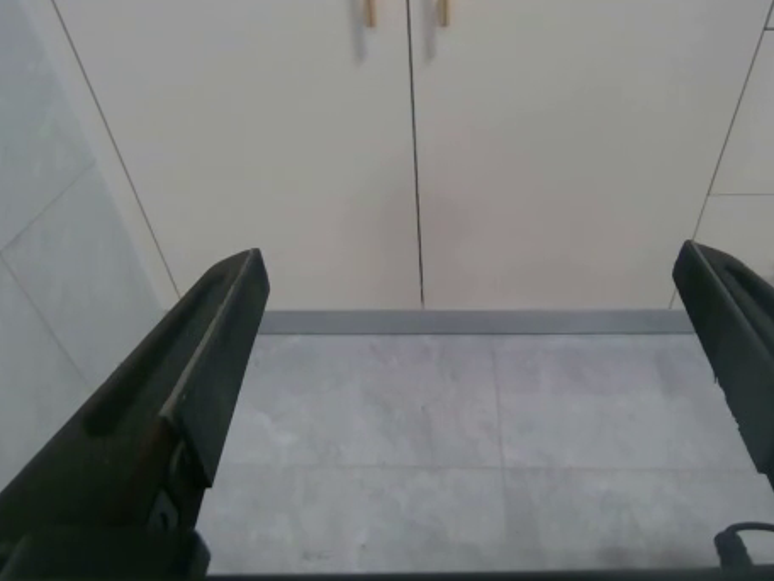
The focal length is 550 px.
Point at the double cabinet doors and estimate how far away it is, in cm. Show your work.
Pixel: (401, 112)
Opposite edges: (116, 142), (722, 142)
Apparent span = 722 - 116 = 606 px
True span ≈ 80.2 cm
Depth = focal length · true span / apparent span = 550 · 80.2 / 606 = 72.8 cm
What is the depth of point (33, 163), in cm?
62.5
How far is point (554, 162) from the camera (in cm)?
74.4
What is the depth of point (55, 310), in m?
0.66
